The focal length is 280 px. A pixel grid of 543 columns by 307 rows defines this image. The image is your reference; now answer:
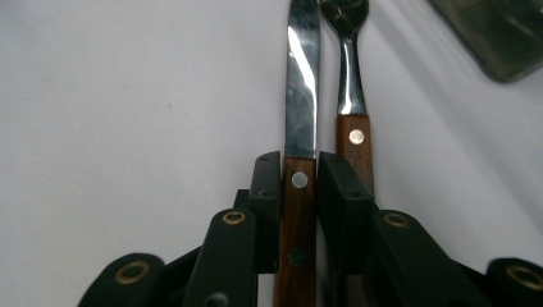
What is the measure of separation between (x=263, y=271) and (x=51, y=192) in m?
0.10

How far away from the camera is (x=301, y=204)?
0.09m

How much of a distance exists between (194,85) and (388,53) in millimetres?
89

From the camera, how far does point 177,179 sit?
4.43 inches

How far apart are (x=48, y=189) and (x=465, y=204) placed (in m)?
0.17

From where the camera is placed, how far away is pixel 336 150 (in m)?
0.10

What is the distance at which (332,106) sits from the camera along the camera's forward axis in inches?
4.37

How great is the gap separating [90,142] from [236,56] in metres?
0.07

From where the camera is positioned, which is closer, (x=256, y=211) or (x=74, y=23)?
(x=256, y=211)

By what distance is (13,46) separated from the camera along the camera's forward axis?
0.419 feet

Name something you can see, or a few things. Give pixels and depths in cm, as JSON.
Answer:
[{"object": "knife", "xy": [301, 82], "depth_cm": 10.5}, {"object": "fork", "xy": [352, 90], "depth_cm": 11.8}]

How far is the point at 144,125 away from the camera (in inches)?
4.65

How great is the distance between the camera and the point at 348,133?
0.346ft

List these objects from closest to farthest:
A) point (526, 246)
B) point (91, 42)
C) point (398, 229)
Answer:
point (398, 229) → point (526, 246) → point (91, 42)

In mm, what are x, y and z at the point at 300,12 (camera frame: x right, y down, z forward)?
(13, -62, 120)

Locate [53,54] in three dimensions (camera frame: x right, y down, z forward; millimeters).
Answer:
(-100, -46, 127)

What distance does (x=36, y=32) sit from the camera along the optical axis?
0.13 m

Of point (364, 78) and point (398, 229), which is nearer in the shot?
point (398, 229)
